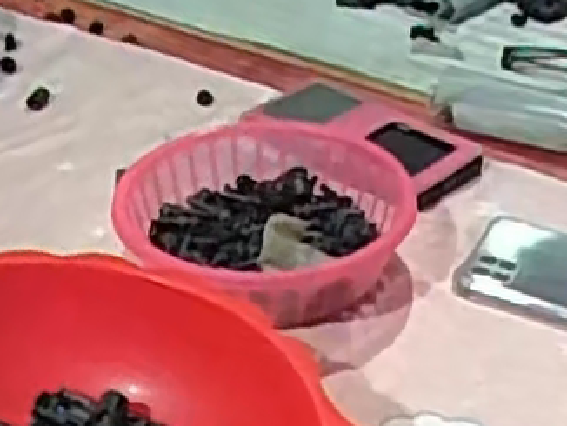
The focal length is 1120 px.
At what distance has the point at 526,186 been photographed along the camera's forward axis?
726mm

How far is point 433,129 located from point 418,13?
0.228 meters

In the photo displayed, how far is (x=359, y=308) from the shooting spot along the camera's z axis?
620mm

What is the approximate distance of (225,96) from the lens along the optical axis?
33.29 inches

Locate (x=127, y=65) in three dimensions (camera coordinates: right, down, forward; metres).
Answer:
(-0.127, -0.120, 0.907)

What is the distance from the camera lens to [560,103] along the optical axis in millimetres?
798

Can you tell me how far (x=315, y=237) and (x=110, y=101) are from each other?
0.796 feet

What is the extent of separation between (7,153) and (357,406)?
1.123ft

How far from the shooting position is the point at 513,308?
62.0 cm

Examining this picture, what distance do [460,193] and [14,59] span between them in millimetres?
408

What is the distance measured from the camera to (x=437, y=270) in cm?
65.4

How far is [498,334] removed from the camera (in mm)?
607

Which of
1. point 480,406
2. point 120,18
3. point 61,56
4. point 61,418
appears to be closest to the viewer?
point 61,418

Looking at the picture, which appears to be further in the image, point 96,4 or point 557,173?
point 96,4

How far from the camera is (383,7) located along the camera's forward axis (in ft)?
3.300

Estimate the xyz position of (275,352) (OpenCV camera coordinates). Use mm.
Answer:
(-3, 59, 475)

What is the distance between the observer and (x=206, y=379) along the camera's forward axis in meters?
0.492

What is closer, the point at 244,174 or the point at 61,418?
the point at 61,418

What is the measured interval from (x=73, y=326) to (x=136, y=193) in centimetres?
15.7

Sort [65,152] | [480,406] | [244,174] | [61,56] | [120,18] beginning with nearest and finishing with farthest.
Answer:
[480,406] < [244,174] < [65,152] < [61,56] < [120,18]

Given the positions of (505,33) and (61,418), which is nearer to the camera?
(61,418)

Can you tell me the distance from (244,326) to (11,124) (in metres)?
0.397

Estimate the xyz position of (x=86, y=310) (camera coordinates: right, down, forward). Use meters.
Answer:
(-0.091, 0.045, 0.517)
